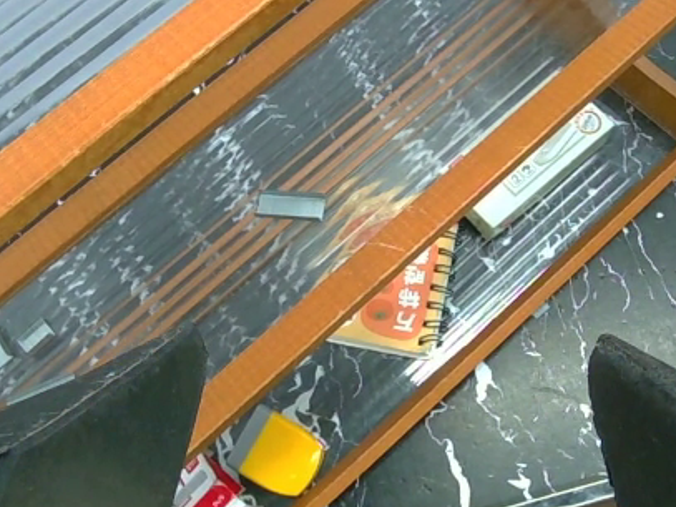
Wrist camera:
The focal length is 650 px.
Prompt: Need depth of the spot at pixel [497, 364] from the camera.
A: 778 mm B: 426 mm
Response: B

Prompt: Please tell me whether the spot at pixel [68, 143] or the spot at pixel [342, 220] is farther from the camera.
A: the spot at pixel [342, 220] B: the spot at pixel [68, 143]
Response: A

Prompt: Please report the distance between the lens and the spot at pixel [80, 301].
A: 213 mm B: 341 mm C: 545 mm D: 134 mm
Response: B

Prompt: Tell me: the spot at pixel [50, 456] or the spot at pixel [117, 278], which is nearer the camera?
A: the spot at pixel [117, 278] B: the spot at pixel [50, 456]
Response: B

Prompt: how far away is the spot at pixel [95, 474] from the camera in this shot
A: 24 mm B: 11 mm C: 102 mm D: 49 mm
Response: C

